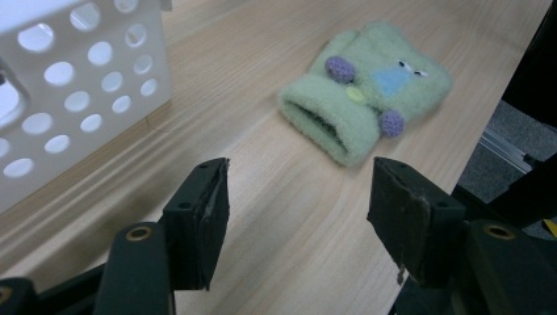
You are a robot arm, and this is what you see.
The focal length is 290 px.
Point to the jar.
No jar in view, so I can't say.
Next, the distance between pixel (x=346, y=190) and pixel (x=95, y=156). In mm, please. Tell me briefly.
roughly 129 mm
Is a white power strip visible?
Nope
